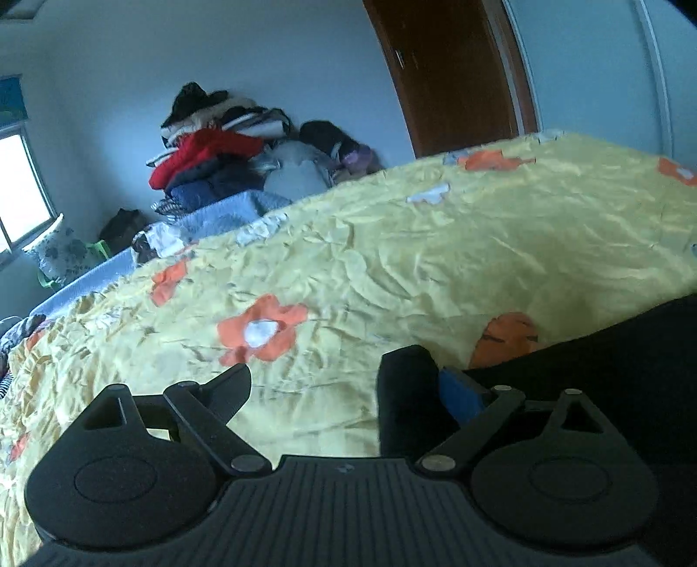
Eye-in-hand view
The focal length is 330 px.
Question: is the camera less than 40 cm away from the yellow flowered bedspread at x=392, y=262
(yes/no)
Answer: yes

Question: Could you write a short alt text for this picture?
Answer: A black gripper reaches over a bed with a flowered cover, with a heap of folded clothes in the background.

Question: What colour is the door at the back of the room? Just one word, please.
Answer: Brown

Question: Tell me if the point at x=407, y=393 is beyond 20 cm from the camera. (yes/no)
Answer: no

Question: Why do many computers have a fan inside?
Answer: The fan moves air through the computer to carry heat away from parts such as the processor.

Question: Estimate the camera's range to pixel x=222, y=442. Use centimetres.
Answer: 6.6 cm

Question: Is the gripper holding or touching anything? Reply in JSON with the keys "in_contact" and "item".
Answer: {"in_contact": true, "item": "black fabric"}

